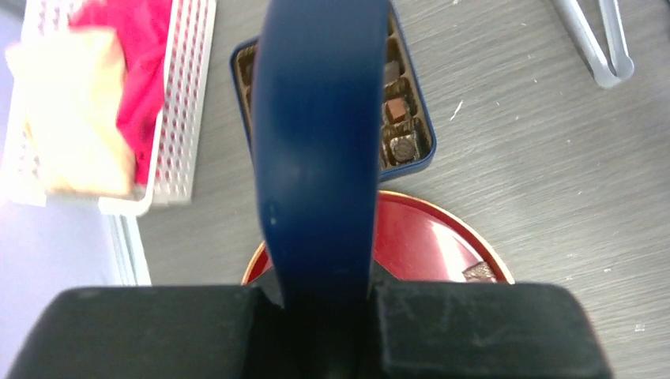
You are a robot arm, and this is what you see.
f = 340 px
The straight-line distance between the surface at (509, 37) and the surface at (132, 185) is 44.8cm.
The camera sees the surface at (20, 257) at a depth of 38.2cm.
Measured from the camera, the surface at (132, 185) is 38.6cm away.
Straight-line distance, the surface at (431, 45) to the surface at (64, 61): 40.1cm.
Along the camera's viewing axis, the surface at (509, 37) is 36.3cm out.
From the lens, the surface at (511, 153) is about 35.5cm away.
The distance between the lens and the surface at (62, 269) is 41.8cm.
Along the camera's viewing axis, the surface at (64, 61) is 36.3cm out.
